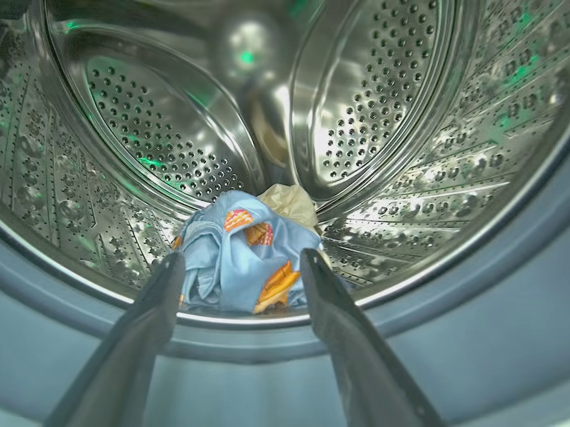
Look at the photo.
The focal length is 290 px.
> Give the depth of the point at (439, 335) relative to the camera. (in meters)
0.142m, roughly.
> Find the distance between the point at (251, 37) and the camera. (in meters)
Around 0.298m.
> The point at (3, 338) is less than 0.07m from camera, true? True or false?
false
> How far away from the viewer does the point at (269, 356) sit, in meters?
Estimated at 0.161m.
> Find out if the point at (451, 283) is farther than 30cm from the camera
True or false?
false
